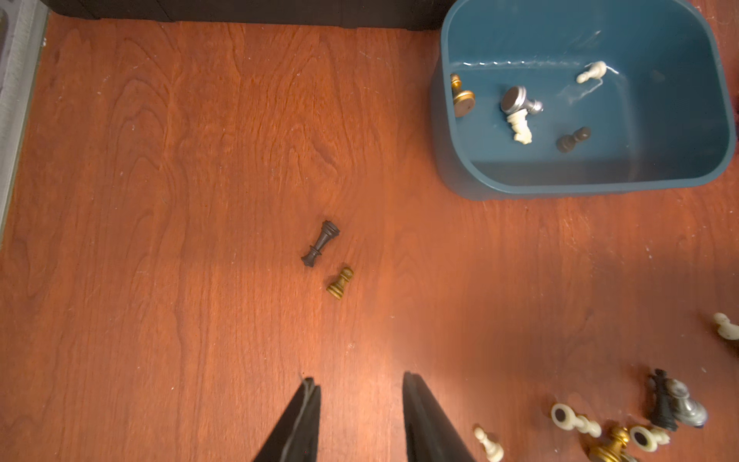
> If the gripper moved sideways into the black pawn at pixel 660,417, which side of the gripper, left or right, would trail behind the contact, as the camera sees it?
left
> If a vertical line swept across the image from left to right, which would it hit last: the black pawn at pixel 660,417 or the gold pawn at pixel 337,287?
the black pawn
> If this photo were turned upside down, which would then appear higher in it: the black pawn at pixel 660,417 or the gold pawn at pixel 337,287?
the black pawn
